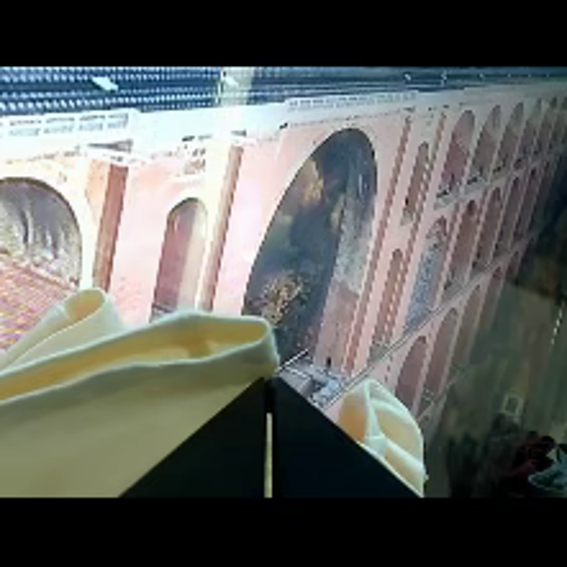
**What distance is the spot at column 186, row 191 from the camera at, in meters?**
Roughly 0.261 m.

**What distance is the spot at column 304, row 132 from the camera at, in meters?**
Roughly 0.323 m.

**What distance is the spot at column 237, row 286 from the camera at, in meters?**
Roughly 0.303 m.

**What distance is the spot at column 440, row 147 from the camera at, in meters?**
Roughly 0.478 m.

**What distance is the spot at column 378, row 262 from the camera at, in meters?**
Roughly 0.429 m.

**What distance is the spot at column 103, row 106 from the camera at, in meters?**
Roughly 0.220 m.

